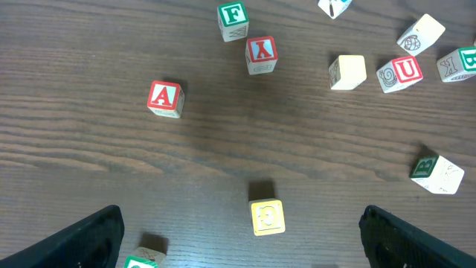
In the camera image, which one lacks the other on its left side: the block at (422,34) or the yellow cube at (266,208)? The yellow cube
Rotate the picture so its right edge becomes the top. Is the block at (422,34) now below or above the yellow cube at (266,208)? Above
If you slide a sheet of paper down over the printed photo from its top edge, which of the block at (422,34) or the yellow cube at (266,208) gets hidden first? The block
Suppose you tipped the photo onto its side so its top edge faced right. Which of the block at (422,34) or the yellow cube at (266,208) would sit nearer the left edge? The yellow cube
